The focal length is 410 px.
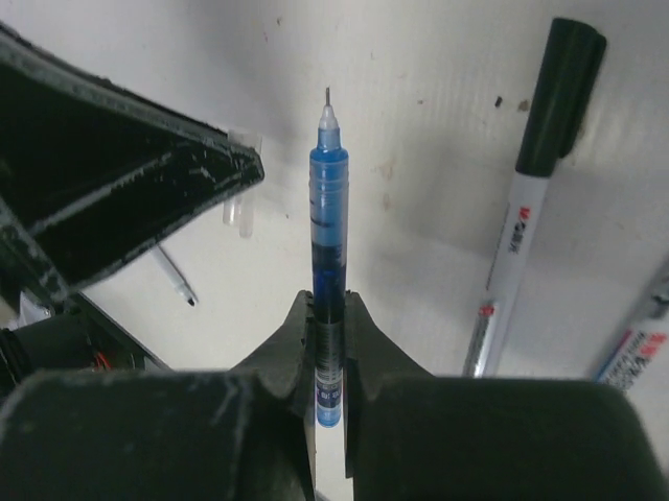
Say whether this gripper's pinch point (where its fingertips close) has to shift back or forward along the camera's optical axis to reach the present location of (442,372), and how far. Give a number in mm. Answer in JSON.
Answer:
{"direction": "forward", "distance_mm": 20}

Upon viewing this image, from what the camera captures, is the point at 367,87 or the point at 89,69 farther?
the point at 89,69

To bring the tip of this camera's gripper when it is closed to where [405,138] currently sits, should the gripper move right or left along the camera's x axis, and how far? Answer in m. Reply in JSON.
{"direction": "right", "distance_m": 0.027}

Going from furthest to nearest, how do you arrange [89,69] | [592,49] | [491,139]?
[89,69]
[491,139]
[592,49]

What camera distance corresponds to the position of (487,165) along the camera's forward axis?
136 millimetres

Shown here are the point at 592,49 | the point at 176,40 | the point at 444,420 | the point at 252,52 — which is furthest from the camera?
the point at 176,40

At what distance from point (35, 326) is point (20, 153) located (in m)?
0.359

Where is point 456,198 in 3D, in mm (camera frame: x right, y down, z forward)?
(43, -20, 146)

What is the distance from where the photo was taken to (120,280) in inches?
13.56

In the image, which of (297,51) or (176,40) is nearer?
(297,51)

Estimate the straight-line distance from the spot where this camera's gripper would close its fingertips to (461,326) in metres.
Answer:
0.052

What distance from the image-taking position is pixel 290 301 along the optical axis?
21.6cm

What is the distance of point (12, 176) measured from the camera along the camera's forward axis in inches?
4.23

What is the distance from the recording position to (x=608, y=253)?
4.77 inches

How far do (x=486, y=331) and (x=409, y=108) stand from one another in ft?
0.278

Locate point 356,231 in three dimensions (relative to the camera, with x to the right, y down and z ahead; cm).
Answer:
(0.9, -1.0, 17.7)

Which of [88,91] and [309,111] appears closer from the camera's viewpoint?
[88,91]

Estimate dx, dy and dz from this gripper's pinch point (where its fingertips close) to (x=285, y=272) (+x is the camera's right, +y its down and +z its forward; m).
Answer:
(-0.025, -0.007, 0.064)

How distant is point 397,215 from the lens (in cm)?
16.3

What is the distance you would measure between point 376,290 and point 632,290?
92 mm

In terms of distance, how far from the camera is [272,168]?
19.9 centimetres

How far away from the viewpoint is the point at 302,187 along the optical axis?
0.624 ft

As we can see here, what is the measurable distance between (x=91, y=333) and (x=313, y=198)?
0.396 meters

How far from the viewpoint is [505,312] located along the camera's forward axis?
13.8 cm

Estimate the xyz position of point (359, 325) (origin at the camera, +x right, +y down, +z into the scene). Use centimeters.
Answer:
(0.6, 1.9, 10.8)

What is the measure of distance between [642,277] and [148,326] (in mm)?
330

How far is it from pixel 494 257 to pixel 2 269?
144 mm
